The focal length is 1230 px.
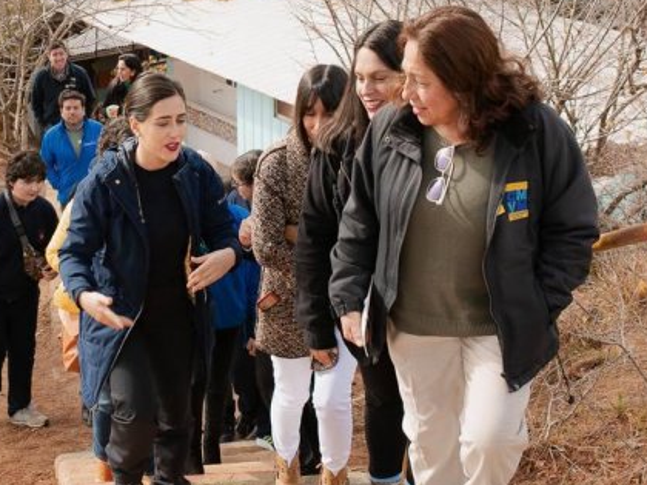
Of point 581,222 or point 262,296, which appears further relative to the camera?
point 262,296

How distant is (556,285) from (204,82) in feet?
54.9

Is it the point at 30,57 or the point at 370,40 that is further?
the point at 30,57

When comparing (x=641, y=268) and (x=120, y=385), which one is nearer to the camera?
(x=120, y=385)

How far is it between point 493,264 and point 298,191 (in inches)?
50.1

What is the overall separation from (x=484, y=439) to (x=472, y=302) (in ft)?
1.27

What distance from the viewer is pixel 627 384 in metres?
7.27

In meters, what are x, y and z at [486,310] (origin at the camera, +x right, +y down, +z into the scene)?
(0.45, 0.19, 3.48)

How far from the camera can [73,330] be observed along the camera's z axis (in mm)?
5392

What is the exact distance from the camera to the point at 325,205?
13.0 ft

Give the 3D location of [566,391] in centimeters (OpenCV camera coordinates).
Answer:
(129, 80, 680)

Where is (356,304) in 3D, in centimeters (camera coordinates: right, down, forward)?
(10, 18, 370)

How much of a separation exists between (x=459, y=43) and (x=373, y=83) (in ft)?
2.26

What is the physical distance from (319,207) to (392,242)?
515 millimetres

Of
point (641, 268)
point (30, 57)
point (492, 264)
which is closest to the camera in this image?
point (492, 264)

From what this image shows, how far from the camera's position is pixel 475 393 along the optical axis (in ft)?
11.6

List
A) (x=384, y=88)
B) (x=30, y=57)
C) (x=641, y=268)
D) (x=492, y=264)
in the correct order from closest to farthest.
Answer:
(x=492, y=264), (x=384, y=88), (x=641, y=268), (x=30, y=57)

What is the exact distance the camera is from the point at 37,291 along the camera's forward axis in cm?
726

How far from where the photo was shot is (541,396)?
7.21 meters

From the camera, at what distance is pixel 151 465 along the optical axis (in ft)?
17.2

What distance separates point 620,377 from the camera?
7.37 metres

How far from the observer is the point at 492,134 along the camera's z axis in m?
3.37

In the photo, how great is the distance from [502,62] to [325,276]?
3.23 ft
